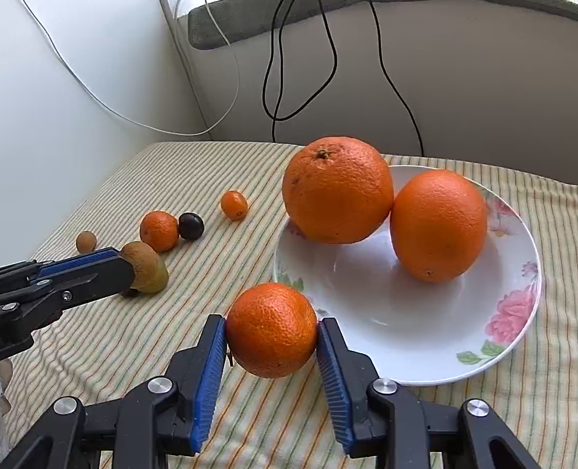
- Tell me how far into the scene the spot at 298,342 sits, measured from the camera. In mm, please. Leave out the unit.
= 106
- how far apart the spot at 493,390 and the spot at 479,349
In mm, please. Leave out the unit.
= 34
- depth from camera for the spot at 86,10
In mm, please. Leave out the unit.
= 321
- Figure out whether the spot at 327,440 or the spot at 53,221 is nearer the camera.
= spot at 327,440
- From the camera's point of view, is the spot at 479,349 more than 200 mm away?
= no
